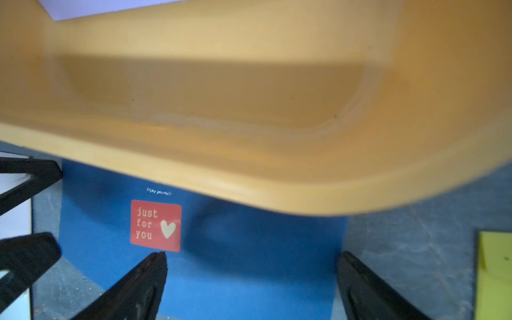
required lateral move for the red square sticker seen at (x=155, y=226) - Left
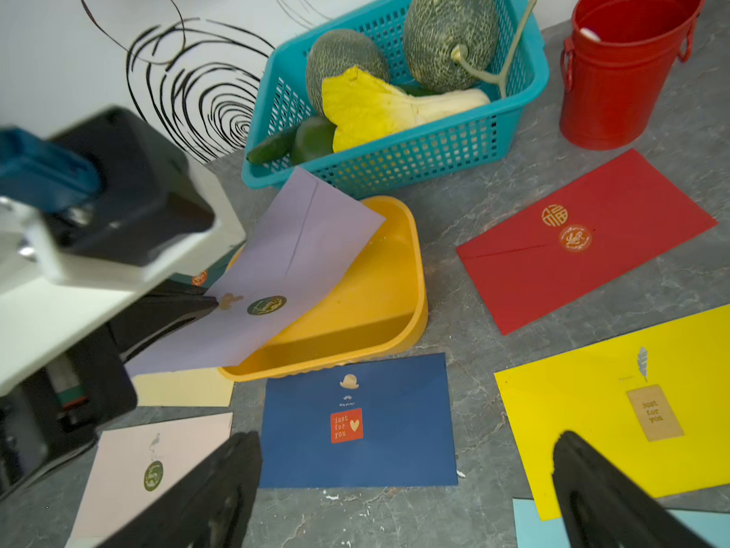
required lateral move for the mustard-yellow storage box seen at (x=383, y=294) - Left
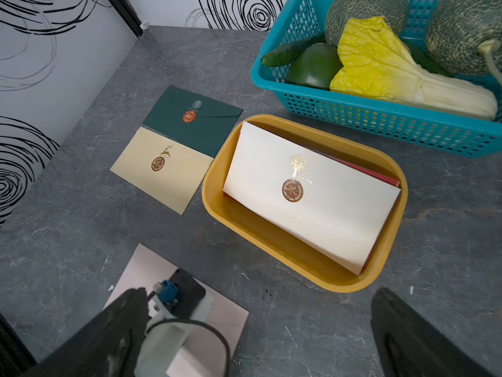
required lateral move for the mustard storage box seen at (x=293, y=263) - Right
